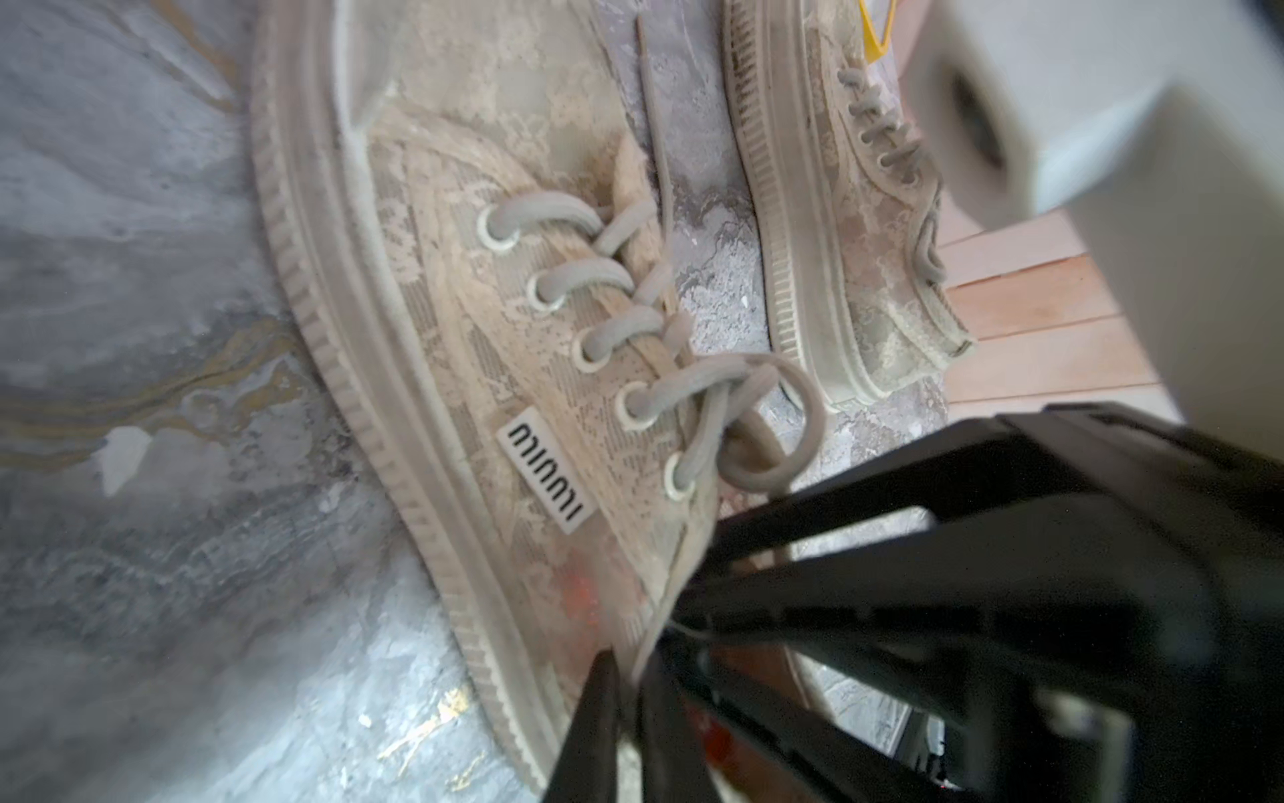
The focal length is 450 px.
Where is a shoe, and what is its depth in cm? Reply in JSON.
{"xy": [448, 154], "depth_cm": 9.4}
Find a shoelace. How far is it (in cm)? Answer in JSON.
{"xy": [733, 380], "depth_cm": 9.7}
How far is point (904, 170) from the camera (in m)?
0.220
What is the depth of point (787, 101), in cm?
21.9
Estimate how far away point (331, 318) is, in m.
0.099
